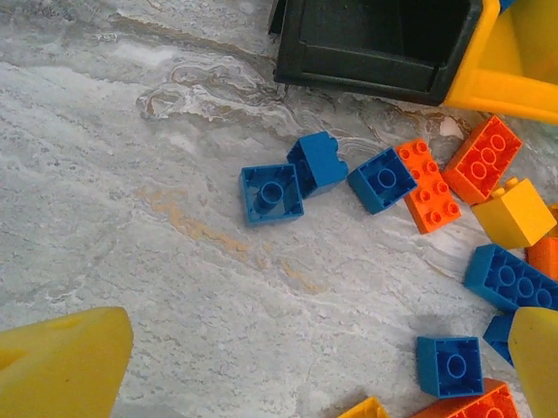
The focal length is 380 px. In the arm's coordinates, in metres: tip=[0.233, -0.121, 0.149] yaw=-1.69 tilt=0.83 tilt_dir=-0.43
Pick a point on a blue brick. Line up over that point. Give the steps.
Blue brick: pixel (450, 367)
Going straight down, the gripper lands at: (244, 322)
Offset right in the image ≈ 0.123 m
Offset up in the image ≈ -0.027 m
Image right, in the arm's axes = (cos(yaw), sin(yaw)) = (cos(-1.69), sin(-1.69)) = (-0.119, -0.993)
Image up, in the arm's axes = (-sin(yaw), cos(yaw)) = (0.993, -0.119)
Move = offset right × image right + offset up × image up = 0.123 × (-0.119, -0.993) + (-0.027) × (0.993, -0.119) = (-0.041, -0.119) m
New position = tip + move = (0.233, -0.121) + (-0.041, -0.119) = (0.192, -0.240) m
Distance to move = √((-0.041)² + (-0.119)²) = 0.126 m
Already lined up (within 0.02 m)? 0.126 ≥ 0.02, so no
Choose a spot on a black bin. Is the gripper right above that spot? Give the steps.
Black bin: pixel (373, 21)
Going straight down, the gripper lands at: (244, 322)
Offset right in the image ≈ 0.087 m
Offset up in the image ≈ 0.226 m
Image right, in the arm's axes = (cos(yaw), sin(yaw)) = (cos(-1.69), sin(-1.69)) = (-0.119, -0.993)
Image up, in the arm's axes = (-sin(yaw), cos(yaw)) = (0.993, -0.119)
Move = offset right × image right + offset up × image up = 0.087 × (-0.119, -0.993) + 0.226 × (0.993, -0.119) = (0.214, -0.113) m
New position = tip + move = (0.233, -0.121) + (0.214, -0.113) = (0.447, -0.234) m
Distance to move = √(0.214² + (-0.113)²) = 0.242 m
Lined up (within 0.02 m)? 0.242 ≥ 0.02, so no
